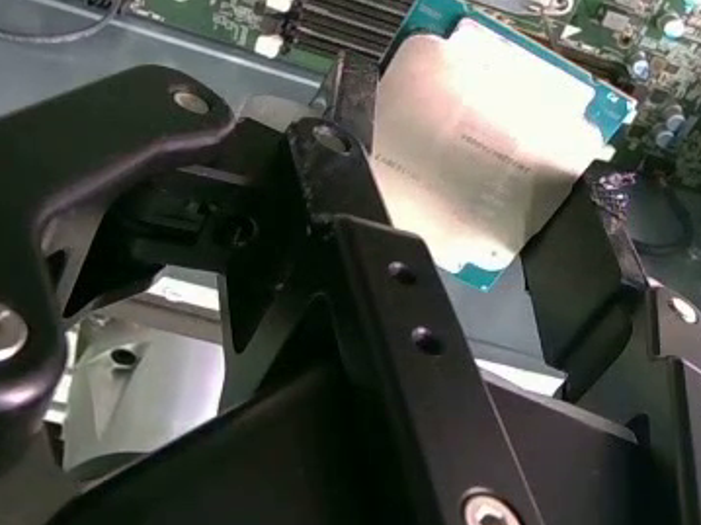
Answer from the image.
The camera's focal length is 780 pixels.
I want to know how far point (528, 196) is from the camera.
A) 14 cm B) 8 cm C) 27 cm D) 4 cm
A) 14 cm
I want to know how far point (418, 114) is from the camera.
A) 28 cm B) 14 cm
B) 14 cm
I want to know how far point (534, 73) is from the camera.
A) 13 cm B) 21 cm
A) 13 cm
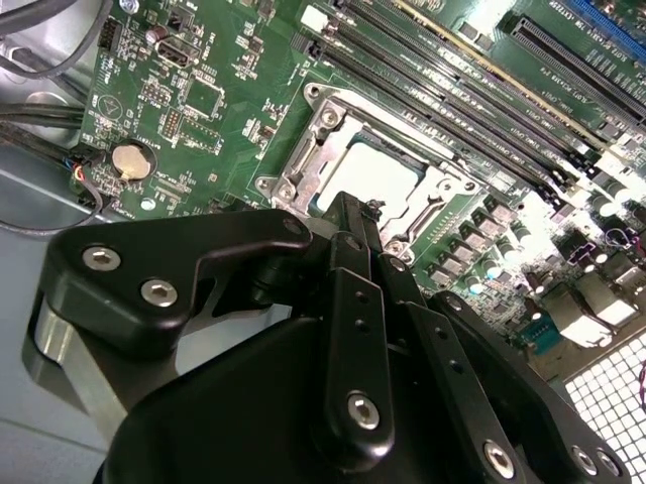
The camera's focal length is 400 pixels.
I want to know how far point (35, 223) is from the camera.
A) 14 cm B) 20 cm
B) 20 cm
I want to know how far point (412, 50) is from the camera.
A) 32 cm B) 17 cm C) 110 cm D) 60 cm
B) 17 cm
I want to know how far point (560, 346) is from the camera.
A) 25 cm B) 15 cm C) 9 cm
A) 25 cm
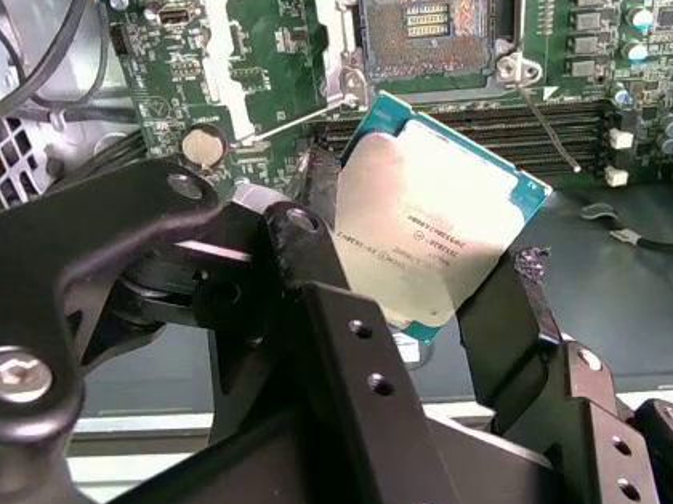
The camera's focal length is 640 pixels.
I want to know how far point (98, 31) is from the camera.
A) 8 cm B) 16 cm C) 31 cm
C) 31 cm
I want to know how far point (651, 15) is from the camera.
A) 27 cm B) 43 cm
A) 27 cm
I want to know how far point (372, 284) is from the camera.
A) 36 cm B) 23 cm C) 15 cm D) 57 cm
C) 15 cm
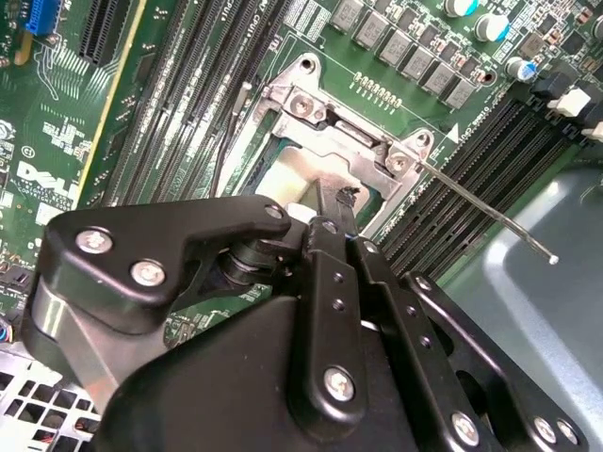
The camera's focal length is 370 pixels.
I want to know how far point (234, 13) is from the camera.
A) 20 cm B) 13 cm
B) 13 cm
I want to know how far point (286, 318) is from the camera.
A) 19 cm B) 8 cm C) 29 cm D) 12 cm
B) 8 cm
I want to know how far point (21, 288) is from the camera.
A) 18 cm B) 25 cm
A) 18 cm
